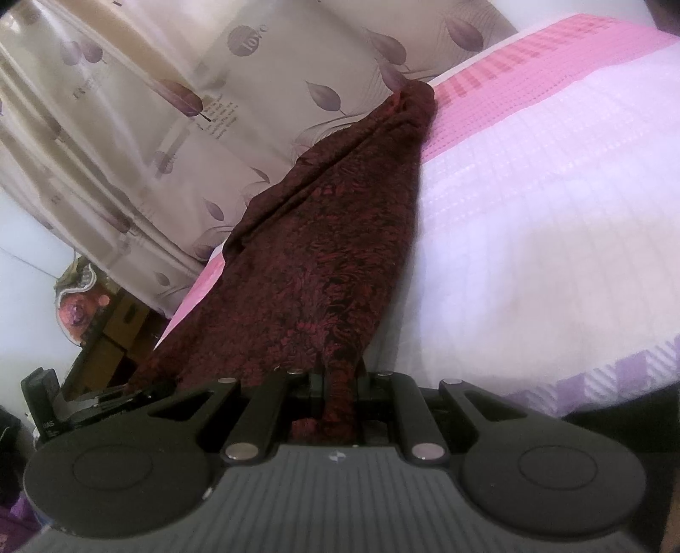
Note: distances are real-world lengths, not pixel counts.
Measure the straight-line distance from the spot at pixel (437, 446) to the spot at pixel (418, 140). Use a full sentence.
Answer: A string stretched from the spot at pixel (437, 446) to the spot at pixel (418, 140) would measure 34.2 cm.
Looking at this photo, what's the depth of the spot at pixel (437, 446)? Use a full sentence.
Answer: From the lens, the spot at pixel (437, 446) is about 5.5 cm away.
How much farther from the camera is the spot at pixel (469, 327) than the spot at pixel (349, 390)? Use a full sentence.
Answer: The spot at pixel (469, 327) is more remote from the camera than the spot at pixel (349, 390) by 4.0 cm.
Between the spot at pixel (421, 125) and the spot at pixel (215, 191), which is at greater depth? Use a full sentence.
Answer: Between the spot at pixel (421, 125) and the spot at pixel (215, 191), the greater distance from the camera belongs to the spot at pixel (215, 191).
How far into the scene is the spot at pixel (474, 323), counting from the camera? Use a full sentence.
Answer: The spot at pixel (474, 323) lies at roughly 13.6 cm from the camera.
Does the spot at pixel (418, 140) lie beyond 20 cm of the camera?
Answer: yes
